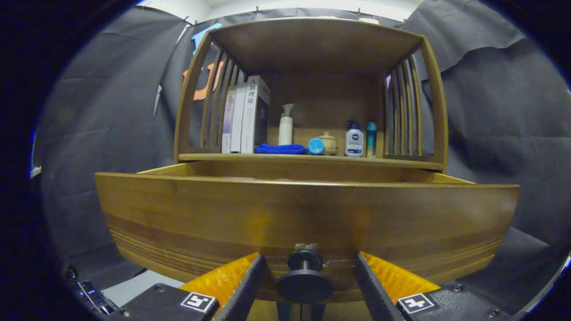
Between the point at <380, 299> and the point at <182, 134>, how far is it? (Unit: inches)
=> 17.0 inches
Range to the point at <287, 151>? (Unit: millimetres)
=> 507 millimetres
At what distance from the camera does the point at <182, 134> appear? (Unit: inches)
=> 14.2 inches
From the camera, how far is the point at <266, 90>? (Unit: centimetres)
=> 60.6 centimetres
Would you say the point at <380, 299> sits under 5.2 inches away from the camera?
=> yes
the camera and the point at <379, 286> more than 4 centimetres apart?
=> yes
